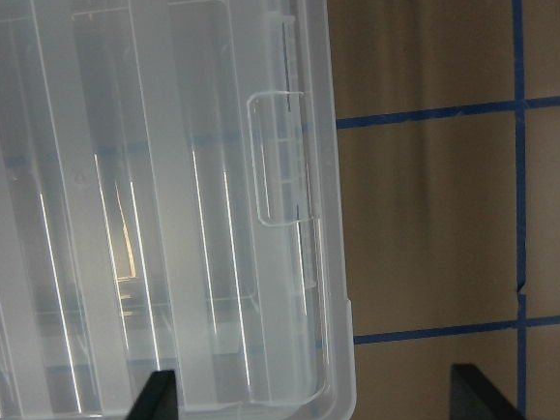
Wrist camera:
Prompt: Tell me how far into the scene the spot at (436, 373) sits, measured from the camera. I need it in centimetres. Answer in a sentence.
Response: Looking through the camera, the spot at (436, 373) is about 51 centimeters away.

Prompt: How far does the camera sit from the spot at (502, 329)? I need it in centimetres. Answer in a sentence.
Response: Looking through the camera, the spot at (502, 329) is about 50 centimeters away.

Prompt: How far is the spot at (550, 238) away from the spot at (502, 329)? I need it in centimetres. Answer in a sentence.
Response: The estimated distance from the spot at (502, 329) to the spot at (550, 238) is 11 centimeters.

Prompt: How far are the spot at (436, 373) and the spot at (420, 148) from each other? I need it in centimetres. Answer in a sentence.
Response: Measured point to point, the spot at (436, 373) and the spot at (420, 148) are 26 centimeters apart.

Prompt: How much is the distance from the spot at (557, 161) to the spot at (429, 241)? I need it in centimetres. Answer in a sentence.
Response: The distance separating the spot at (557, 161) and the spot at (429, 241) is roughly 16 centimeters.

